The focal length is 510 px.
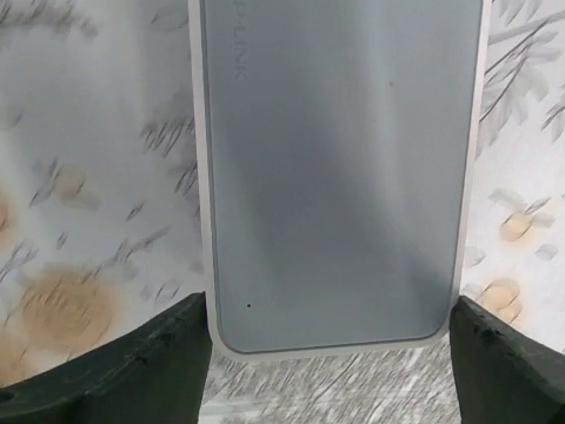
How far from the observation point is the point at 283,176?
122mm

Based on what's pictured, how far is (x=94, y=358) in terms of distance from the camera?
0.10 m

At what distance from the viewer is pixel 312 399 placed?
175mm

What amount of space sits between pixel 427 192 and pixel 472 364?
4.4 centimetres

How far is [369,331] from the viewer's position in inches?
5.31

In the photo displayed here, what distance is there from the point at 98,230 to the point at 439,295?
4.08 inches

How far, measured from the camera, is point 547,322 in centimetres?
16.2

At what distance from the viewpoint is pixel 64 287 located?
0.17 m

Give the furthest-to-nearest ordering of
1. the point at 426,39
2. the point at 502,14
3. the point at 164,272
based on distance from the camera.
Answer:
1. the point at 164,272
2. the point at 502,14
3. the point at 426,39

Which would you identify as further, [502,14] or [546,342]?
[546,342]

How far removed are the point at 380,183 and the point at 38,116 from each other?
0.324 feet

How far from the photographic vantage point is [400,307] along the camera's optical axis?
0.438ft

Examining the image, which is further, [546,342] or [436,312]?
[546,342]

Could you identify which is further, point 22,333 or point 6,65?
point 22,333

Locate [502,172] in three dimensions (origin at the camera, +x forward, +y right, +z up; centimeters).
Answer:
(14.9, 6.7, 1.2)

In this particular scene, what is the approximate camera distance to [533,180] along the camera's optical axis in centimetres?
14.9

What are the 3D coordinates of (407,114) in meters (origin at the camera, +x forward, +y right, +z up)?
(0.121, 0.030, 0.023)

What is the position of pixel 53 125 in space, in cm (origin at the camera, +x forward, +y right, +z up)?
(15.2, -6.4, 2.4)

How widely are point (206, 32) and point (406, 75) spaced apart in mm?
46

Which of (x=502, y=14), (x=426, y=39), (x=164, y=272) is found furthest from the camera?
(x=164, y=272)

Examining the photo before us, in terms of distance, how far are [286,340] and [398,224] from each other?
0.04 metres

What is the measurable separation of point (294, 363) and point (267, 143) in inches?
3.34

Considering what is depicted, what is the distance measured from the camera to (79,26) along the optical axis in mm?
144
